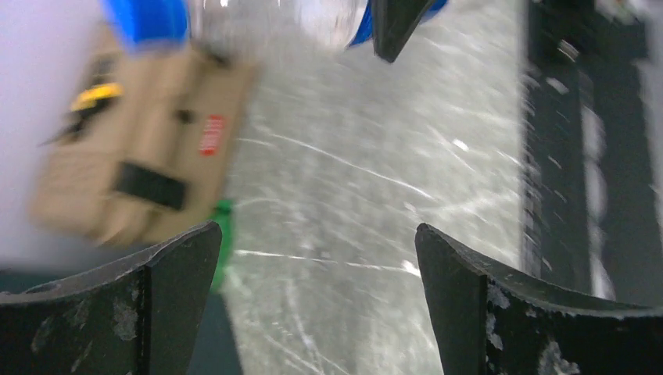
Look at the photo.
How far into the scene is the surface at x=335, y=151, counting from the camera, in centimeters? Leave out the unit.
54.3

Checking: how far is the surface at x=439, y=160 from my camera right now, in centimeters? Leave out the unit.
45.7

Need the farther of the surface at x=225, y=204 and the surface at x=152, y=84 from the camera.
surface at x=225, y=204

